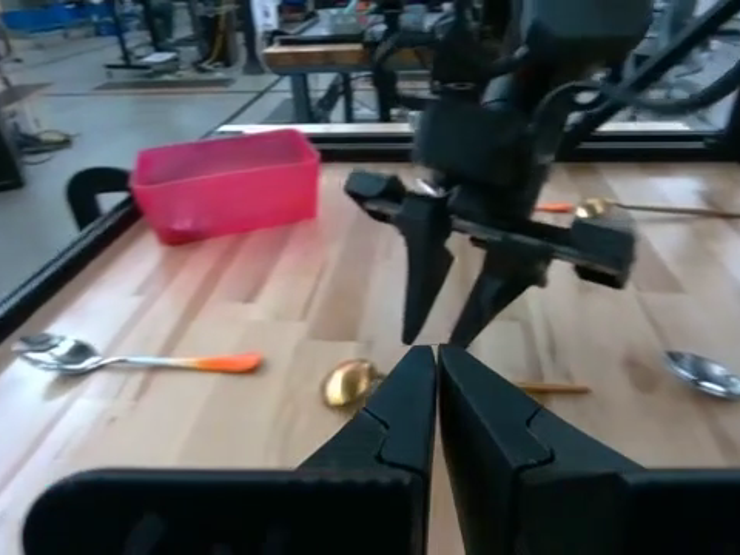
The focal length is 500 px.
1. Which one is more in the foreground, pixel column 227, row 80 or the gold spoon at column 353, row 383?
gold spoon at column 353, row 383
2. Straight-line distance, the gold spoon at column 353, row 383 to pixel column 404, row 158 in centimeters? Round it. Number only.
43
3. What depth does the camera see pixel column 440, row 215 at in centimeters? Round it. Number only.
31
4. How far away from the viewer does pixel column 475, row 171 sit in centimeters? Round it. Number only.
26
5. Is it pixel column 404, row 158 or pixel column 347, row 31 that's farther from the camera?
pixel column 347, row 31
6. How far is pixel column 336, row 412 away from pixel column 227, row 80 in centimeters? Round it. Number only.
545
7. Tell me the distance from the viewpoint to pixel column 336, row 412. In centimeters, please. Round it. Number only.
32
